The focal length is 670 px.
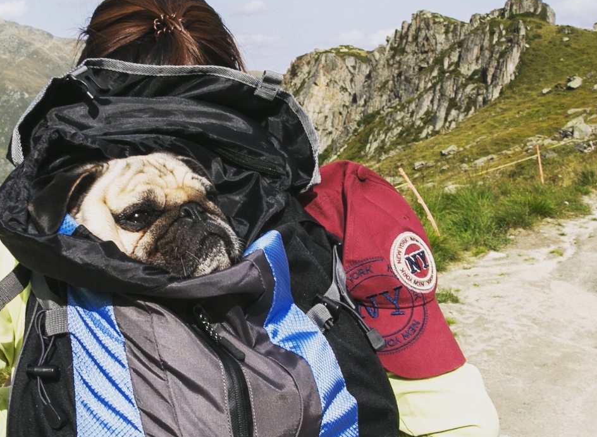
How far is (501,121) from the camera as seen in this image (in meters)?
59.9

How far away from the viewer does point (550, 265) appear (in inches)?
437

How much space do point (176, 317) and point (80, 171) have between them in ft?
1.35

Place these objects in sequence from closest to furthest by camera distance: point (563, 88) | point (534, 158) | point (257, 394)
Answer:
point (257, 394)
point (534, 158)
point (563, 88)

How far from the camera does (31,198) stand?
55.9 inches

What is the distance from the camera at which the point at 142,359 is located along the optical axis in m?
1.27

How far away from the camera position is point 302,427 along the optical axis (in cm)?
131

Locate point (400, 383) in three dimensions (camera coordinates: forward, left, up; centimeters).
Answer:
(180, -26, -44)

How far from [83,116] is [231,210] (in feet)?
1.32

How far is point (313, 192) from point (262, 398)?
797 millimetres

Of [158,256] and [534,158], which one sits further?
[534,158]

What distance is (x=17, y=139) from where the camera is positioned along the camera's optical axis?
1.60 m

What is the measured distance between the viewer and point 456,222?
12859 millimetres

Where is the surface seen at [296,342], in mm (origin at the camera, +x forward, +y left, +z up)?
(1423, 8, -262)

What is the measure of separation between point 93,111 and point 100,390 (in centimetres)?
65

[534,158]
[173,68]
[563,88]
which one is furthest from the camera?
[563,88]

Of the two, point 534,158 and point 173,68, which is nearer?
point 173,68

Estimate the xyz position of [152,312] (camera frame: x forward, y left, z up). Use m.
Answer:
(1.30, 0.29, -0.18)

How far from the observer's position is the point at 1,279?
1467 millimetres

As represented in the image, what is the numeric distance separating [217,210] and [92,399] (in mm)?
480

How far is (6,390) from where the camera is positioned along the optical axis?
176 centimetres

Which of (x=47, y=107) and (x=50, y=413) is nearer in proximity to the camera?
(x=50, y=413)

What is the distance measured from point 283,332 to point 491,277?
966 centimetres
